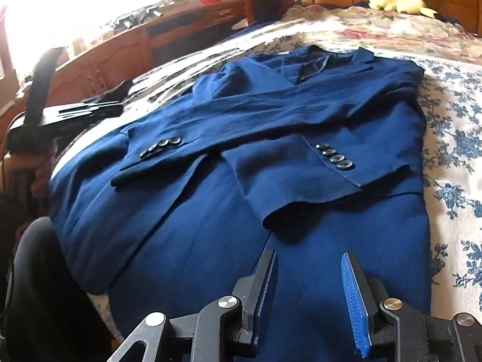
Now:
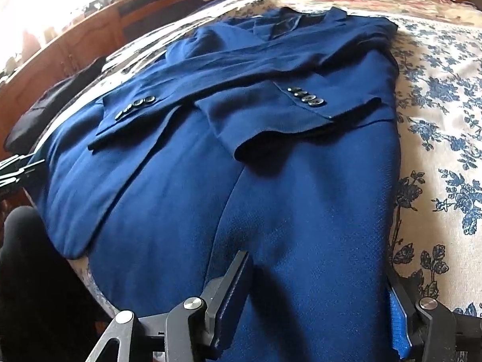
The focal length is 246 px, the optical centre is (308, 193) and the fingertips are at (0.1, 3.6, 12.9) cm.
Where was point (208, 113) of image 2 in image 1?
[235, 169]
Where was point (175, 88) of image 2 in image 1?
[202, 131]
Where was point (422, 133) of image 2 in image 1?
[447, 200]
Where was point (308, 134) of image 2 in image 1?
[337, 202]
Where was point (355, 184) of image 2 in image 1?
[383, 261]
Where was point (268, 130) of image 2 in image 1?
[298, 201]
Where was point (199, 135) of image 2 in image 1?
[226, 193]
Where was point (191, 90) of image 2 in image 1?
[218, 137]
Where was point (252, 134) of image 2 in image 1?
[282, 203]
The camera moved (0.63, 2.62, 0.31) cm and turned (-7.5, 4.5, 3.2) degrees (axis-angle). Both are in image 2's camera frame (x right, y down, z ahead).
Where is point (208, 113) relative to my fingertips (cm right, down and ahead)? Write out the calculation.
Match in image 1: (235, 169)
Lens distortion: too large to triangulate
Depth ≈ 19.3 cm
Right of the camera ≈ -8.7 cm
Down from the camera ≈ -6.9 cm
From the fingertips = (right, down, depth) − fingertips = (-8.7, -6.9, 19.3) − (0.1, 3.6, 12.9) = (-8.8, -10.5, 6.4) cm
Between the fingers? no
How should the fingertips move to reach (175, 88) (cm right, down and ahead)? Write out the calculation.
Match in image 1: (202, 131)
Lens distortion: too large to triangulate
Depth ≈ 23.8 cm
Right of the camera ≈ -15.6 cm
Down from the camera ≈ -12.2 cm
From the fingertips = (right, down, depth) − fingertips = (-15.6, -12.2, 23.8) − (0.1, 3.6, 12.9) = (-15.7, -15.8, 10.9) cm
Between the fingers? no
